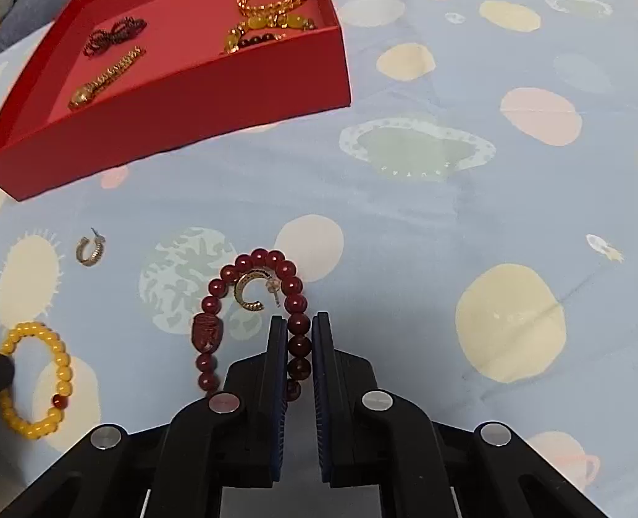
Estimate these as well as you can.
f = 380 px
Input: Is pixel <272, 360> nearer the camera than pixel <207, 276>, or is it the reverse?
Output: Pixel <272, 360>
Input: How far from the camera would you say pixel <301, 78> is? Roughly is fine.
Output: 17 cm
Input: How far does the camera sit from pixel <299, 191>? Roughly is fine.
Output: 17 cm
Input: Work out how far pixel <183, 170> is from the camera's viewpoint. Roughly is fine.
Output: 19 cm
